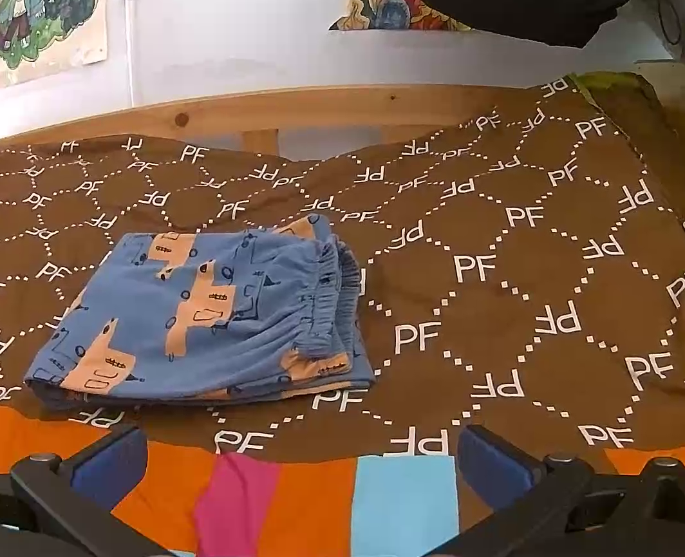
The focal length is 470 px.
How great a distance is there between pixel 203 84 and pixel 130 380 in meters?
0.51

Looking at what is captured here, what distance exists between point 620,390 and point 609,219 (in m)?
0.15

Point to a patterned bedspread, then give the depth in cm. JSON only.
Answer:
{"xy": [523, 268], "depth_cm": 33.1}

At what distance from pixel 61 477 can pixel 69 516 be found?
0.02 m

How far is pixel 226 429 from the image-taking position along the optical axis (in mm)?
264

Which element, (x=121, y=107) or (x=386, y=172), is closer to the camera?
(x=386, y=172)

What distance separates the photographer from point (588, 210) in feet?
1.16

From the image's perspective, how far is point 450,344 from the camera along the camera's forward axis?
1.018 ft

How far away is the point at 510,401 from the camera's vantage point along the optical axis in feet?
0.84

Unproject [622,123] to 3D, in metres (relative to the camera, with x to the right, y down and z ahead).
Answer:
(0.277, -0.156, 0.402)

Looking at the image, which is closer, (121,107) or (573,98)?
(573,98)

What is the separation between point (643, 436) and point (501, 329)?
12.1 centimetres

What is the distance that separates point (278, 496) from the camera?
0.685ft

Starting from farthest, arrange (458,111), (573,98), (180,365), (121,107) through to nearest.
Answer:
(121,107) → (458,111) → (573,98) → (180,365)

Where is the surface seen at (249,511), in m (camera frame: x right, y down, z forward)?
(-0.041, 0.106, 0.200)

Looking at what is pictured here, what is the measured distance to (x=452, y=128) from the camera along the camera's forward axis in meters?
0.57

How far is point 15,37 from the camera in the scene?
0.60 m

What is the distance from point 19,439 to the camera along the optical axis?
0.24m

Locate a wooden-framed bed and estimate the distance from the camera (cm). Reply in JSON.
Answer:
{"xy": [329, 111], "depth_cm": 60.1}
